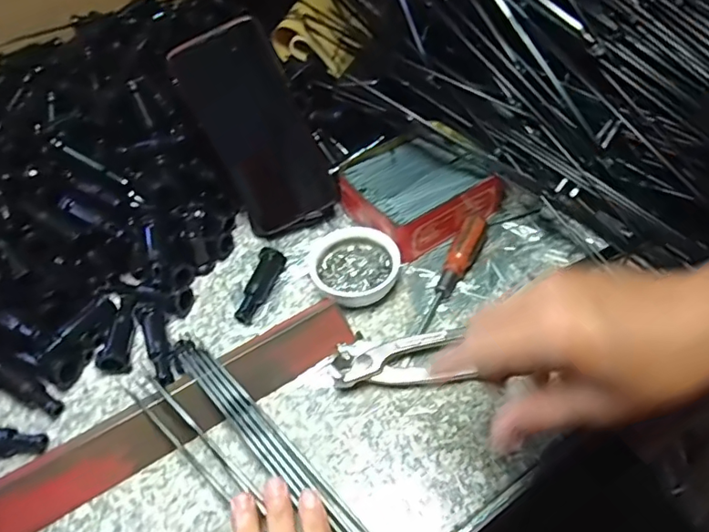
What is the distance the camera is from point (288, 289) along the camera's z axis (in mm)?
460

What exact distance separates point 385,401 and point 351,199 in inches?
7.45

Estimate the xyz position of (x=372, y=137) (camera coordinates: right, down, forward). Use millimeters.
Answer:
(17, -126, 528)

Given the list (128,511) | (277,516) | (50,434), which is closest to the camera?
(277,516)

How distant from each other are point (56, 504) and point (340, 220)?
314mm

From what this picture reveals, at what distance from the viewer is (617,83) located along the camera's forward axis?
0.437 meters

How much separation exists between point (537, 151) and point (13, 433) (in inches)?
18.18

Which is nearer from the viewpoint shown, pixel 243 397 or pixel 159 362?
pixel 243 397

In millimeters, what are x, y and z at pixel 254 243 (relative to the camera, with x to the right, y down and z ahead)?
(-92, -21, 499)

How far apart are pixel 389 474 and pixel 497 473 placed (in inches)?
2.72

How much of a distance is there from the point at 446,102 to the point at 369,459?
0.320m

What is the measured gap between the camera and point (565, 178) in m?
0.450

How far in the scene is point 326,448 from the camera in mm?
366

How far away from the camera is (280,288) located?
18.16 inches

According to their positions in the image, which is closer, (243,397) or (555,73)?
(243,397)

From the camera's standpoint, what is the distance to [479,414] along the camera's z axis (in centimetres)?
37.2

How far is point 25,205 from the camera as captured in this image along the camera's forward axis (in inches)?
18.03

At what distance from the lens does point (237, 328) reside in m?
0.438

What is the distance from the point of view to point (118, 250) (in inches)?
18.27

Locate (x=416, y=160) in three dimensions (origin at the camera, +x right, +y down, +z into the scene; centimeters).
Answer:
(5.8, -9.9, 50.9)

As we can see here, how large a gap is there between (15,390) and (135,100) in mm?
269

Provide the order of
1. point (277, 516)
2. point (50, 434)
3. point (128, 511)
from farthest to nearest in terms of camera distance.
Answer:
point (50, 434)
point (128, 511)
point (277, 516)

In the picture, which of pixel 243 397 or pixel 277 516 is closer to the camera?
pixel 277 516
